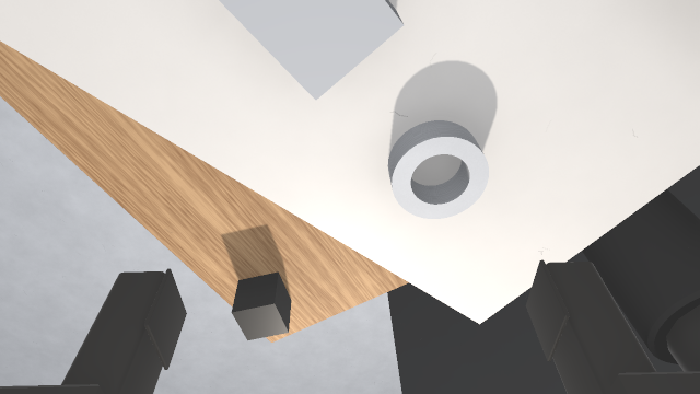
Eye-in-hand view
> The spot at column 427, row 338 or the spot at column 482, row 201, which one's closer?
the spot at column 482, row 201
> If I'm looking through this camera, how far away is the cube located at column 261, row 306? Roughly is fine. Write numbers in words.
two hundred ninety-one millimetres
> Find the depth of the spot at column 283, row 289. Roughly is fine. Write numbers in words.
three hundred sixteen millimetres
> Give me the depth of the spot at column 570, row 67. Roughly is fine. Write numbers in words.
two hundred thirty-eight millimetres
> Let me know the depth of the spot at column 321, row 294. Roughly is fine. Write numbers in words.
three hundred twenty-seven millimetres
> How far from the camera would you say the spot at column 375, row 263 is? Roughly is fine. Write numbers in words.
three hundred twelve millimetres
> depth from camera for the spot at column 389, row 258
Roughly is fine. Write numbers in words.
three hundred seven millimetres
